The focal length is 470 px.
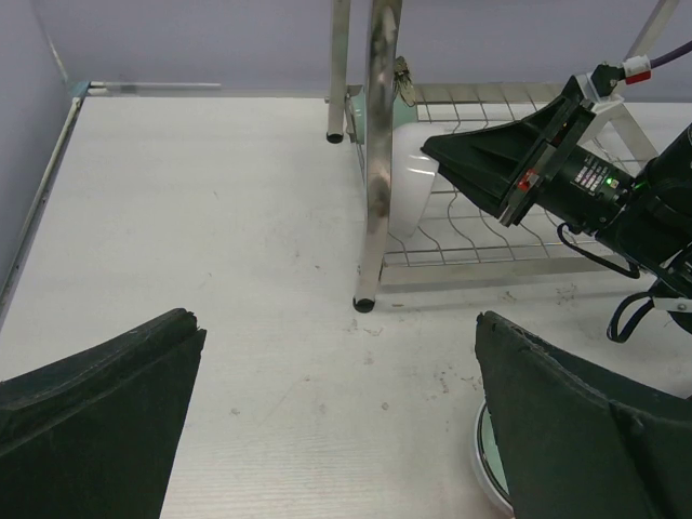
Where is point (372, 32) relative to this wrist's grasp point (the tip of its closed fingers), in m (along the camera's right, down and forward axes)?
(0.021, -0.170, 0.163)

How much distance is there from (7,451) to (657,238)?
0.40m

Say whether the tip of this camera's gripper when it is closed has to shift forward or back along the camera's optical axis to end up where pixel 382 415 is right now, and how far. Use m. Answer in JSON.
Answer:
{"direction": "forward", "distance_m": 0.277}

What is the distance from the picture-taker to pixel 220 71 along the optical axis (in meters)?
0.69

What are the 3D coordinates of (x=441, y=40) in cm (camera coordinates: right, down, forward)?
(13.8, -31.5, 67.2)

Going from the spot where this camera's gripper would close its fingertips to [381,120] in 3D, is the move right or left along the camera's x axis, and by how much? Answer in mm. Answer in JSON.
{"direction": "right", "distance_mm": 29}

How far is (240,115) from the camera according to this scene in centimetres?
65.8

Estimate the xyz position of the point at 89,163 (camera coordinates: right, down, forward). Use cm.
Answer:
(-32.1, -11.9, 58.5)

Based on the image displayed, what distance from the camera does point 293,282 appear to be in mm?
503

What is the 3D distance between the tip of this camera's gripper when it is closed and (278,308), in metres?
0.34

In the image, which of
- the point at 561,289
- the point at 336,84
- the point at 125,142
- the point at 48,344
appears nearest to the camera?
the point at 48,344

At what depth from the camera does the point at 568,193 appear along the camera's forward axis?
0.37 meters

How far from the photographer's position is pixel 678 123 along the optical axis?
0.71 metres

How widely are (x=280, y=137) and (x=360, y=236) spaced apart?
7.66 inches

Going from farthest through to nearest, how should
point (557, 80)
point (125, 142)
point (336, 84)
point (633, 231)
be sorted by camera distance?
1. point (557, 80)
2. point (125, 142)
3. point (336, 84)
4. point (633, 231)

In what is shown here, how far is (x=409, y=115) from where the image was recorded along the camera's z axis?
0.48 m

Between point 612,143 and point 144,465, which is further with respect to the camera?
point 612,143

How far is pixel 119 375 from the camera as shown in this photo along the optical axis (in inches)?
3.89

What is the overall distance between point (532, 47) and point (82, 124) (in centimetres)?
64.6

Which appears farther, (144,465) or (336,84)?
(336,84)

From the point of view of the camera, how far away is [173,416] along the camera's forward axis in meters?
0.13

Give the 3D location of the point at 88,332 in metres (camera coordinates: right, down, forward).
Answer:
(-0.252, 0.071, 0.456)

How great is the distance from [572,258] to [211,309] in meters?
0.38

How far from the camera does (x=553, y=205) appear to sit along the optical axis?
38.2cm

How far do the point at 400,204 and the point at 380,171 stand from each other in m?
0.07

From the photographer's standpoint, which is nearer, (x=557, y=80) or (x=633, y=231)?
(x=633, y=231)

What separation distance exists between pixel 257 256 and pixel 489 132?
0.897ft
